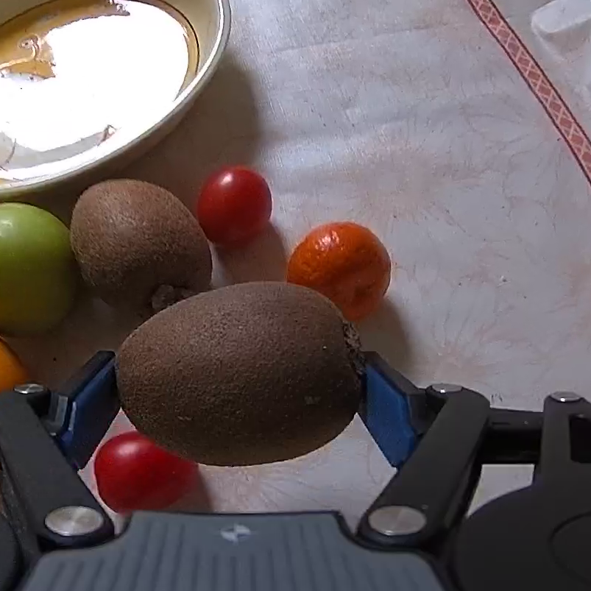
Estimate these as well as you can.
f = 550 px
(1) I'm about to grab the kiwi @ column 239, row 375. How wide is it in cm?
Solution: ~5.7cm
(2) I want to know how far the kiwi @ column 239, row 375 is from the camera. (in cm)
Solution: ~11.5cm
